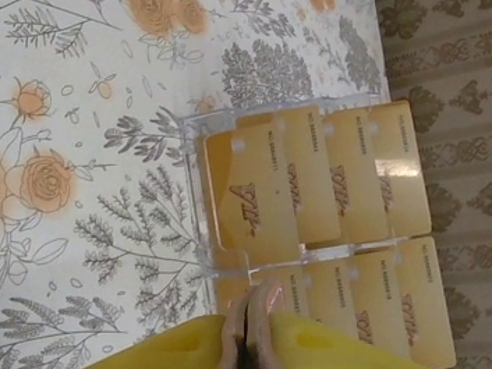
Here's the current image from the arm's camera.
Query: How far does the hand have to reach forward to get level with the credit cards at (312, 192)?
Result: 0.224 metres
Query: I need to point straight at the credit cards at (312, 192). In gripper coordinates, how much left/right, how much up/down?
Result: right by 0.043 metres, down by 0.104 metres
